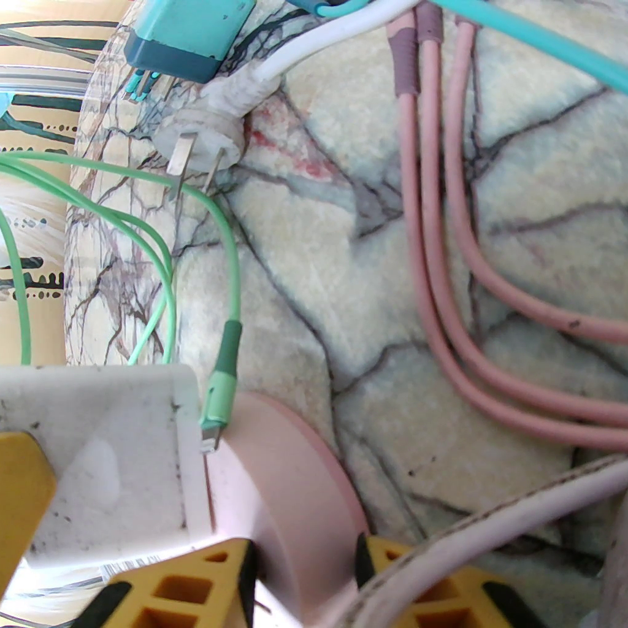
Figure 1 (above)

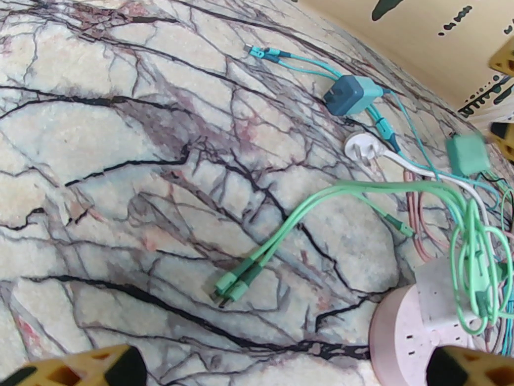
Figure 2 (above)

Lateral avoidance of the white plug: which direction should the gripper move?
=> left
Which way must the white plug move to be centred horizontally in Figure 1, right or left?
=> right
